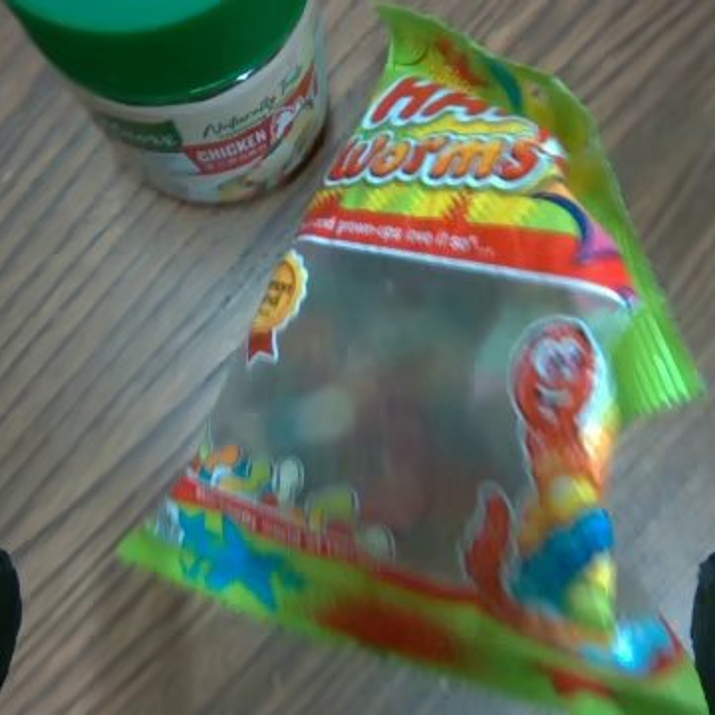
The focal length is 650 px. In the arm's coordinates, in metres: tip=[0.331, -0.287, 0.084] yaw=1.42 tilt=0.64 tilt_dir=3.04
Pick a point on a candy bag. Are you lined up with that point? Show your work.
Candy bag: pixel (384, 513)
Going straight down, the gripper lands at: (351, 553)
Offset right in the picture ≈ 0.008 m
Offset up in the picture ≈ 0.009 m
Picture right, in the arm's axes = (cos(yaw), sin(yaw)) = (cos(1.42), sin(1.42)) = (0.150, 0.989)
Picture up, in the arm's axes = (-sin(yaw), cos(yaw)) = (-0.989, 0.150)
Move = offset right × picture right + offset up × picture up = 0.008 × (0.150, 0.989) + 0.009 × (-0.989, 0.150) = (-0.008, 0.009) m
Goal = tip + move = (0.331, -0.287) + (-0.008, 0.009) = (0.323, -0.278) m
Distance to move = √((-0.008)² + 0.009²) = 0.012 m
Lined up (within 0.02 m)? 0.012 < 0.02, so yes
